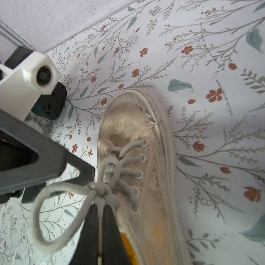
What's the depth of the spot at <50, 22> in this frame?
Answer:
About 0.453 m.
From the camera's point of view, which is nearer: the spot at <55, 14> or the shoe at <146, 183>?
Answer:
The shoe at <146, 183>.
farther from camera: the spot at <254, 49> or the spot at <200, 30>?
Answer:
The spot at <200, 30>.
